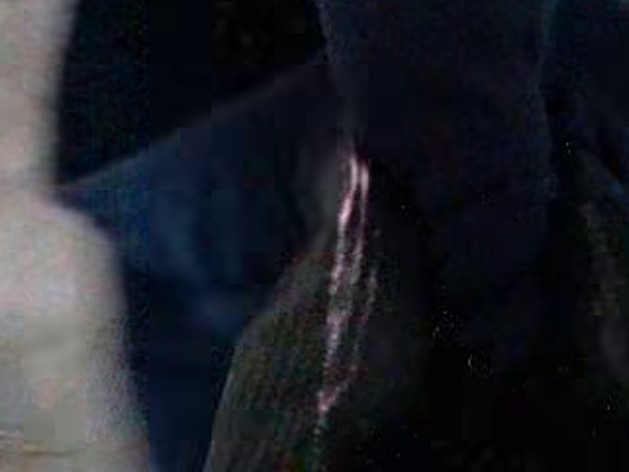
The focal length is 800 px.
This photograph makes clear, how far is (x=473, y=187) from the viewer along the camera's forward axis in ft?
0.217

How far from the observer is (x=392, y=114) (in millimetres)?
68

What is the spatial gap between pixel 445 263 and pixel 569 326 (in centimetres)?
1.1

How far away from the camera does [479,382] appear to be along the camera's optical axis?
0.207 ft

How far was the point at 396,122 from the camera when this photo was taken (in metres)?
0.068

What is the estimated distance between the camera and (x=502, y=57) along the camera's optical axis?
2.61 inches

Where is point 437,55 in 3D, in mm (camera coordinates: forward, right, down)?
(67, 11, -15)

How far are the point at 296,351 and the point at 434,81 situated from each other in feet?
0.082

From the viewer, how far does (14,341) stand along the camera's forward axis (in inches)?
31.41

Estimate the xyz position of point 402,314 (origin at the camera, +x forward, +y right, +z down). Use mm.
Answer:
(62, 7, 6)

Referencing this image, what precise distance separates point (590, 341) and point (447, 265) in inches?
0.52

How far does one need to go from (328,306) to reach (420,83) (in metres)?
0.021

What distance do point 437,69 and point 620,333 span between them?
26mm

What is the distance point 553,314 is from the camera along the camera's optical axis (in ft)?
0.206

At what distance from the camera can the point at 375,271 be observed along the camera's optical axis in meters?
0.063

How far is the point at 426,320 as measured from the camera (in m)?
0.063

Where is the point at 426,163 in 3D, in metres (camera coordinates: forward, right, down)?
(0.067, 0.010, -0.006)
